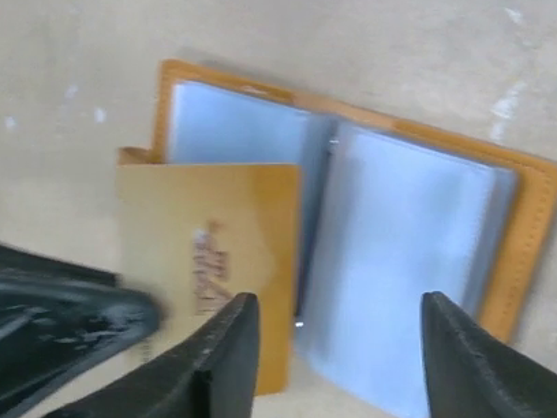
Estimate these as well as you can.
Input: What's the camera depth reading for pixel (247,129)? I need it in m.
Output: 0.22
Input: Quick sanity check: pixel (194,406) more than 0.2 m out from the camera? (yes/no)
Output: No.
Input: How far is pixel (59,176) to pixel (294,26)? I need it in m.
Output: 0.16
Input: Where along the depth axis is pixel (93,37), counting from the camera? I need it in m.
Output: 0.28
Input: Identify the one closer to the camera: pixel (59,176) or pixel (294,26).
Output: pixel (294,26)
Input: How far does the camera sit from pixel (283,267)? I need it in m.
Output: 0.19
